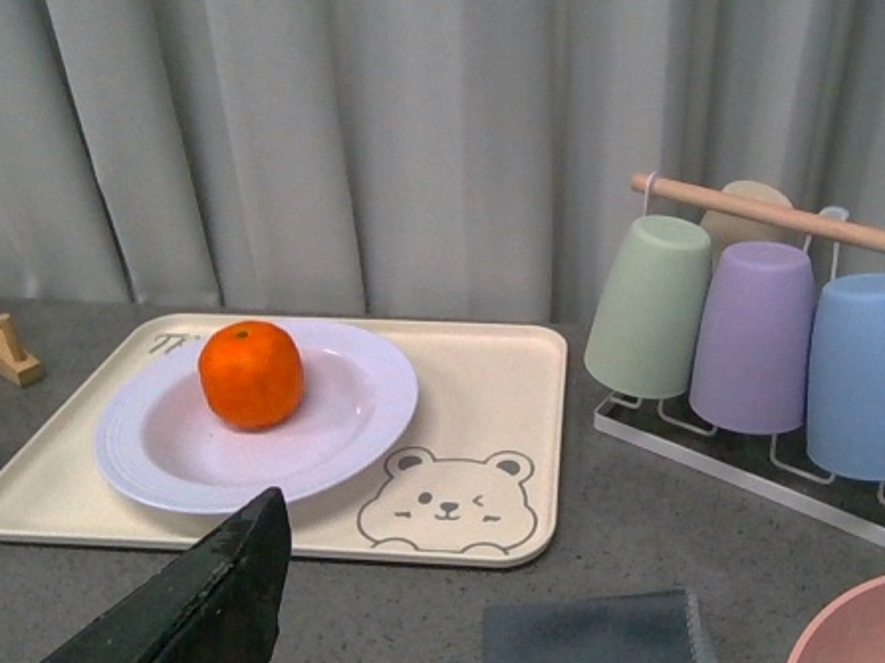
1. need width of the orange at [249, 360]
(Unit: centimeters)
6.9cm wide.
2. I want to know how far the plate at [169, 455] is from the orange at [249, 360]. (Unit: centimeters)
approx 9.4cm
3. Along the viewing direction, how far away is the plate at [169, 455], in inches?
22.5in, roughly.
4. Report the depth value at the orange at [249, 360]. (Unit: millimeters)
The orange at [249, 360] sits about 562mm away.
